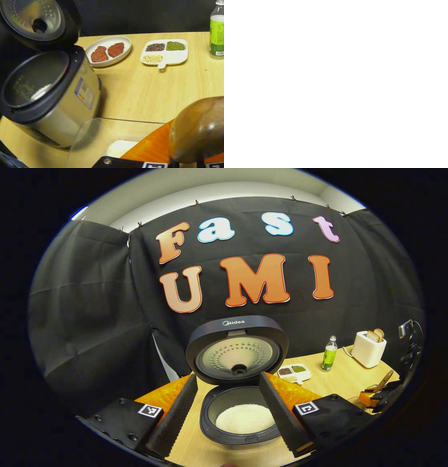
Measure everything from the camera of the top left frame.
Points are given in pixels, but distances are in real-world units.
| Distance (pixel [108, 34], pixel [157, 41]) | 327 millimetres |
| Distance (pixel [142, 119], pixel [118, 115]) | 63 millimetres |
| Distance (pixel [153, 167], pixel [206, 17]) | 657 millimetres |
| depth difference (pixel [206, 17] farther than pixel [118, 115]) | 118 millimetres |
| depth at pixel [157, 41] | 557 millimetres |
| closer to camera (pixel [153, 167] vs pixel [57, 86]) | pixel [153, 167] |
